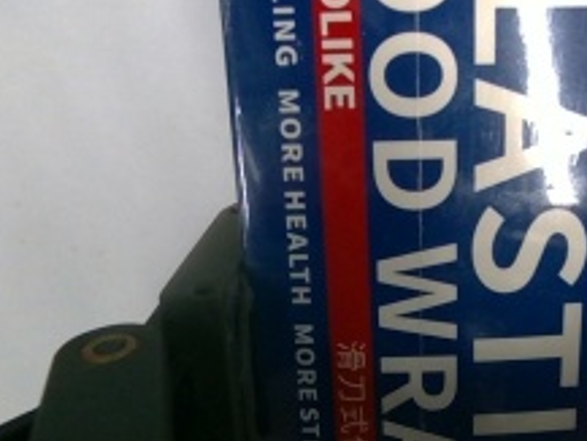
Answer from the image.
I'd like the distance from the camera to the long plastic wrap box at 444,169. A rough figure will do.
The z-distance from the camera to the long plastic wrap box at 444,169 is 0.07 meters.
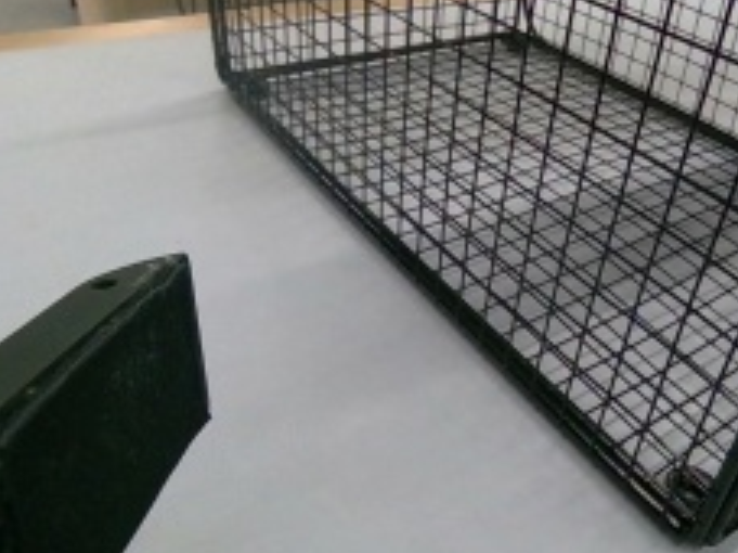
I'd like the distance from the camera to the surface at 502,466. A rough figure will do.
The z-distance from the camera to the surface at 502,466 is 0.18 meters.
